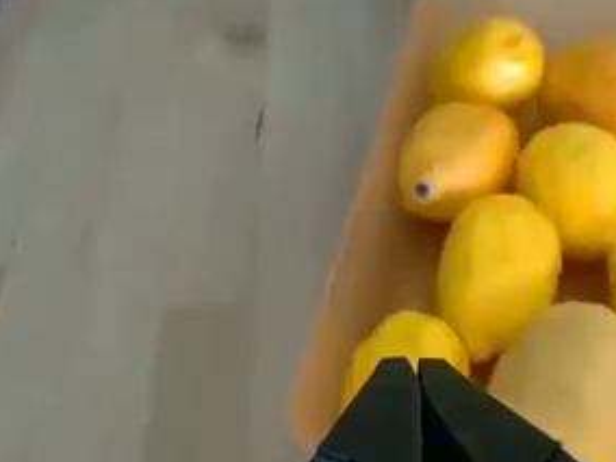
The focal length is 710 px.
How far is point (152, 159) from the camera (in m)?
0.42
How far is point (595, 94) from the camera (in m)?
0.31
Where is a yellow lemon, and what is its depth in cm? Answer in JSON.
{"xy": [502, 250], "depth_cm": 27.3}
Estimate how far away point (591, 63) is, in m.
0.32
